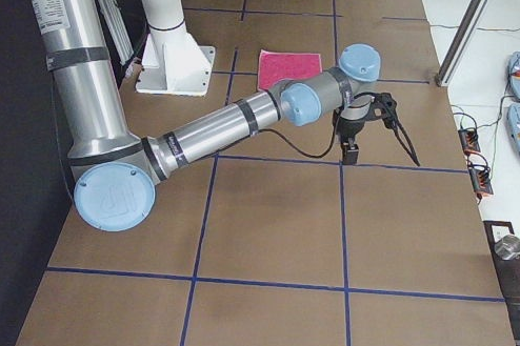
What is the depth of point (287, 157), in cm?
125.6
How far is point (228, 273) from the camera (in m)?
1.03
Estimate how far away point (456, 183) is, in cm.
119.7
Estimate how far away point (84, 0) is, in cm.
56.4
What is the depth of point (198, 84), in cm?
142.5
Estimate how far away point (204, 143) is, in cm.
78.8
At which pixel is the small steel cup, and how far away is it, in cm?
(508, 246), 109.6 cm
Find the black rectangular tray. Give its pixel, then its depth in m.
(512, 275), 1.068 m
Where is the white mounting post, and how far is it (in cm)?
(173, 62), 136.0 cm
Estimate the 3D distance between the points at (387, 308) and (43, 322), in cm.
85.7
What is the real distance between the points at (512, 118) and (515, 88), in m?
0.17
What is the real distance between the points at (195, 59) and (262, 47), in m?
0.30
